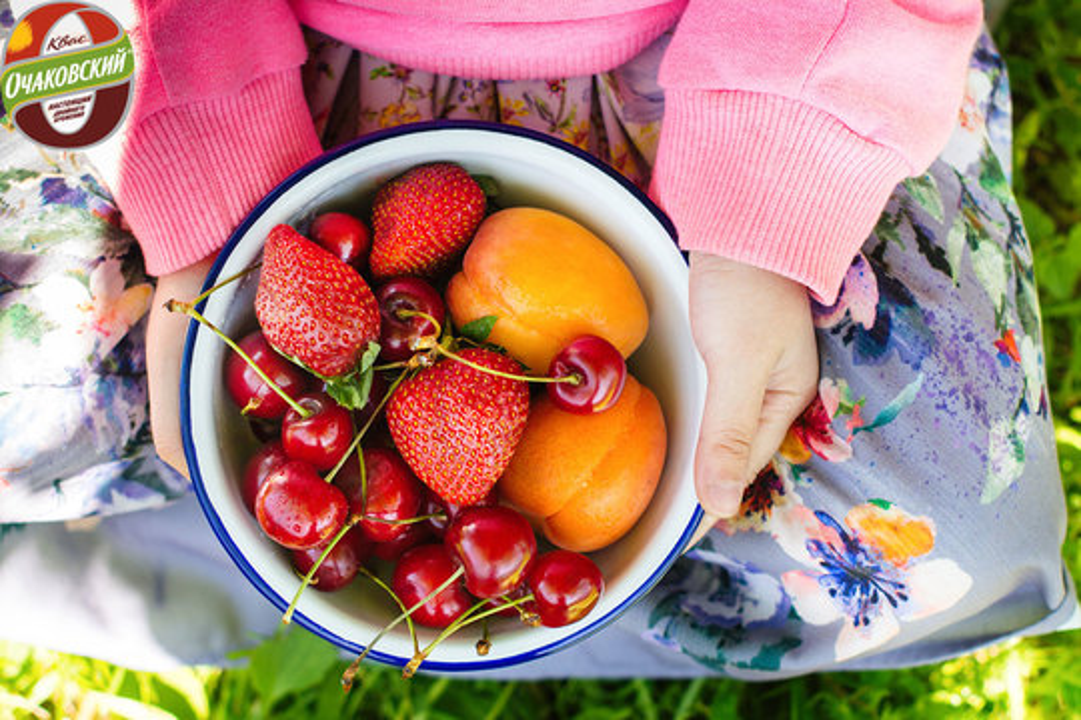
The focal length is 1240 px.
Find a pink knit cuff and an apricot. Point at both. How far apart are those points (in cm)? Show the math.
Pink knit cuff: pixel (771, 183), depth ≈ 37.0 cm
Apricot: pixel (545, 287), depth ≈ 35.6 cm
Gap in the image plane ≈ 7.5 cm
Depth gap = 37.0 − 35.6 = 1.4 cm
Total distance = √(gap in the image plane² + depth gap²) = √(7.5² + 1.4²) = 7.6 cm
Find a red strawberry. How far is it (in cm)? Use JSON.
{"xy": [459, 425], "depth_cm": 34.1}
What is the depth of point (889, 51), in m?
0.366
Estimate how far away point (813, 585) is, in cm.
43.1
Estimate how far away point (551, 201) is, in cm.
37.6
